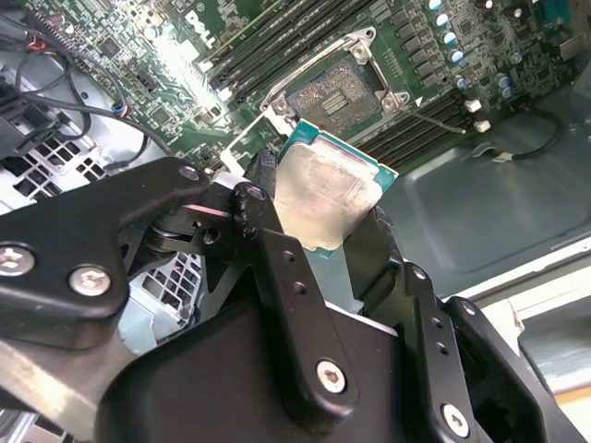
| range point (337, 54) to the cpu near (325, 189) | 16.7cm. |
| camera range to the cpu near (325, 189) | 14.3cm. |
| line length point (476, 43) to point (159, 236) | 27.0cm. |
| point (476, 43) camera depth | 26.3cm. |
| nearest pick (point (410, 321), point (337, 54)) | Point (410, 321). |
